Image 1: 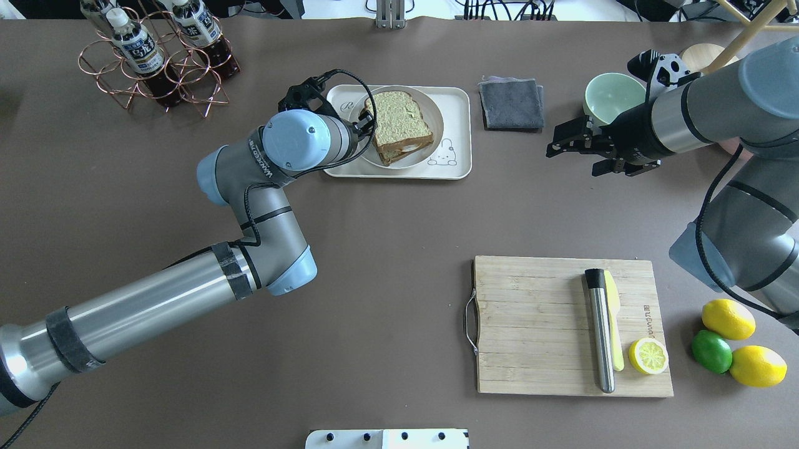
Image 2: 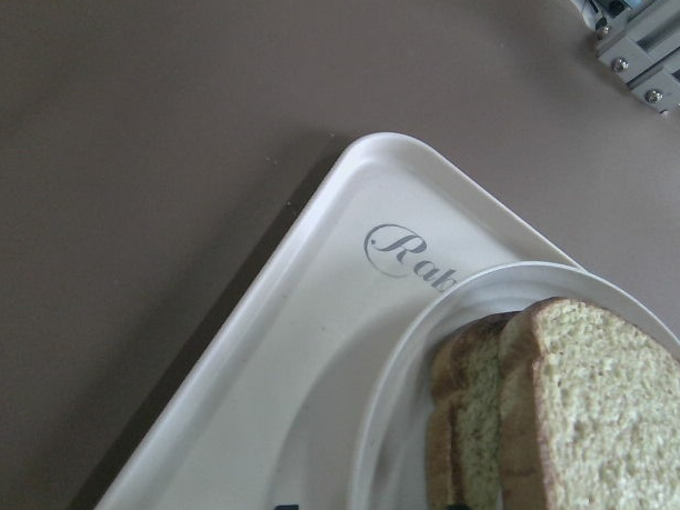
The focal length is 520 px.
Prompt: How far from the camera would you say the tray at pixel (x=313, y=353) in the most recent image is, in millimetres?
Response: 196

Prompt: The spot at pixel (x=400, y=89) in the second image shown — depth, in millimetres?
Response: 266

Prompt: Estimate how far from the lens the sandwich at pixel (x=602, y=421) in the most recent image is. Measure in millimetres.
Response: 176

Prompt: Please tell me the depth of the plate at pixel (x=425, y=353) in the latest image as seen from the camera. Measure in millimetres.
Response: 209

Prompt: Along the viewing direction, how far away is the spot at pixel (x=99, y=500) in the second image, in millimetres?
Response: 154

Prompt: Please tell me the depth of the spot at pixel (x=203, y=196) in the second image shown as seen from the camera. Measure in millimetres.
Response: 202

